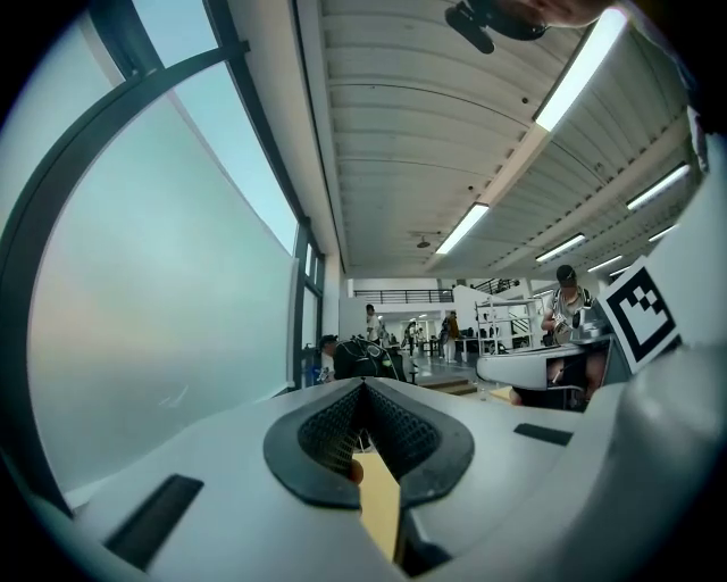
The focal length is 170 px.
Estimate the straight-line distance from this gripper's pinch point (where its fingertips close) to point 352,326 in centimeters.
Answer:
238.4

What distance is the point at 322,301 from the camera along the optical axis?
2516 mm

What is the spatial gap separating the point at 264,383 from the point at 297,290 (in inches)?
35.02

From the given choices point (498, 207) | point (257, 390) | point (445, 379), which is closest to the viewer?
point (257, 390)

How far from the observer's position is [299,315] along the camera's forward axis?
159.2cm

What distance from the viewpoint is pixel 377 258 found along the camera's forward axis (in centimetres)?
357.9

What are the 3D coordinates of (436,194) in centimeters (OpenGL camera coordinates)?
(91.1, 122.4, -183.3)

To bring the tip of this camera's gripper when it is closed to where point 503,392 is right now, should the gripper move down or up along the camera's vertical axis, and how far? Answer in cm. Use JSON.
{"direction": "down", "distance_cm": 67.4}

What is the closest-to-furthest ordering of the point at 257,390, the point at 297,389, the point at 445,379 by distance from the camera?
the point at 257,390 → the point at 297,389 → the point at 445,379

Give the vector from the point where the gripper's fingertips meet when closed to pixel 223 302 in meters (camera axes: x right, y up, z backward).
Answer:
(-0.679, 0.013, -0.584)

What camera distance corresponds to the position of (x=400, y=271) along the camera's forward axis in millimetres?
3883

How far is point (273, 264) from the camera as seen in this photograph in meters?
1.232

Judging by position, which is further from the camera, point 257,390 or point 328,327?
point 328,327

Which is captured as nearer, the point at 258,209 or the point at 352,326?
the point at 258,209

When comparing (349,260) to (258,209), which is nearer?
(258,209)

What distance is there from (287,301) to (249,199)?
914 millimetres

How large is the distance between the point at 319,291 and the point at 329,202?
1.222 metres

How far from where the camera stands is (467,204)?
6.273 feet

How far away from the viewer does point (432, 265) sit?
11.774 feet

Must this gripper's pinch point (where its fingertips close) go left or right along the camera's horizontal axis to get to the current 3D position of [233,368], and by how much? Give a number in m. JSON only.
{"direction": "left", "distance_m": 0.672}

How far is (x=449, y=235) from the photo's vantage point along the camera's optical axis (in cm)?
211.8

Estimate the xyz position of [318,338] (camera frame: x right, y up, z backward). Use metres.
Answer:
(-0.616, -0.615, -2.333)

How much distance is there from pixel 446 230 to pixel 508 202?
39.96 inches

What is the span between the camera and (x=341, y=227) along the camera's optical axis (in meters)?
2.275

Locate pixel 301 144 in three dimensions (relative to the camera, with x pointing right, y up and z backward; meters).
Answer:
(-0.457, 1.127, -1.005)

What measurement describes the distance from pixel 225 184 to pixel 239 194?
0.126 meters

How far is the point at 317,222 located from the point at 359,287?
3308 mm
